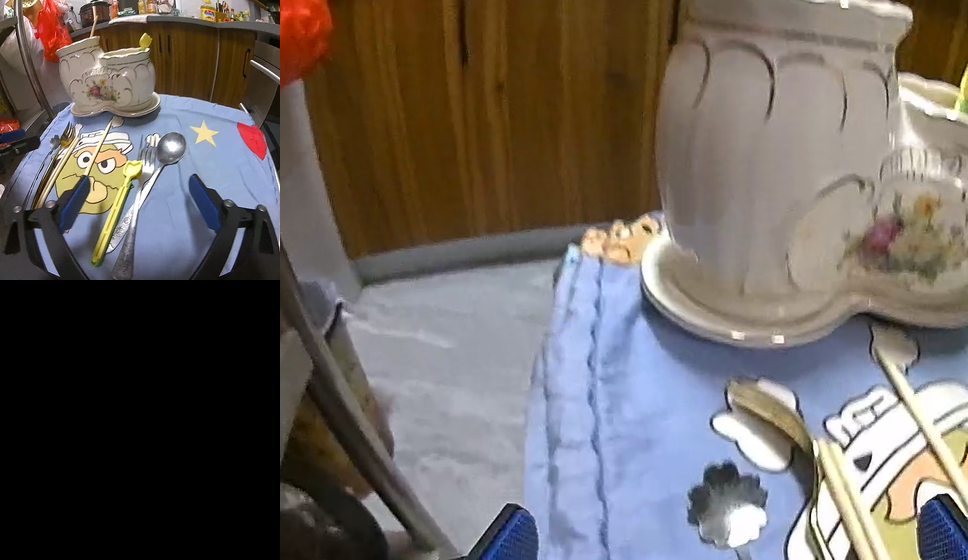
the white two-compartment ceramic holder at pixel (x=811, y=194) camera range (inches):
6.1
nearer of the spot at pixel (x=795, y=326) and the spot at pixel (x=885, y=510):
spot at pixel (x=885, y=510)
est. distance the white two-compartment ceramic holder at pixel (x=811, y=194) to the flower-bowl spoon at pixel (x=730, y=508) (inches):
4.3
